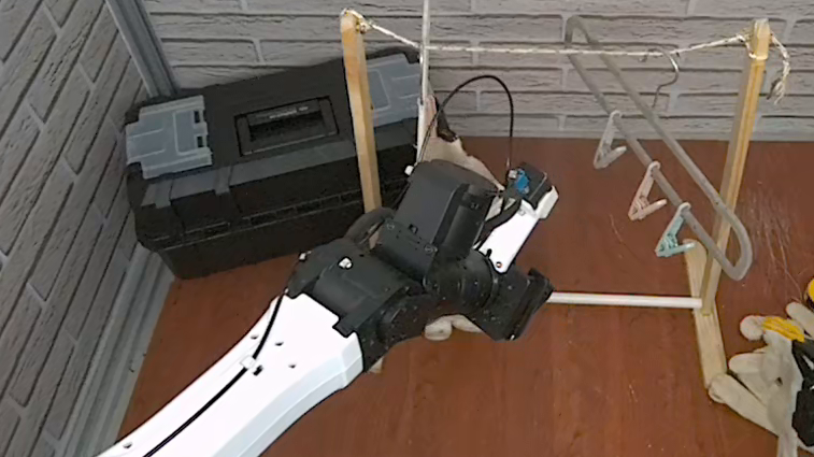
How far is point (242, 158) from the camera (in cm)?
96.4
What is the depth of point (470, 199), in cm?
58.1
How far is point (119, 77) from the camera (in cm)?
108.2
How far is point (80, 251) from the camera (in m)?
0.978
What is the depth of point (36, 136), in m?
0.886
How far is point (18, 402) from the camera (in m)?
0.860
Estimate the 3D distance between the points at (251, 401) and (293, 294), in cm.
8.1
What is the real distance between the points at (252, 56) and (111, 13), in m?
0.191
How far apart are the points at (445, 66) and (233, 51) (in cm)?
31.3
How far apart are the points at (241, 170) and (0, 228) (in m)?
0.255
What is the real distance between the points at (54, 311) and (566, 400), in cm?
61.9
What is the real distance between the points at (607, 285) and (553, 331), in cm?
10.0
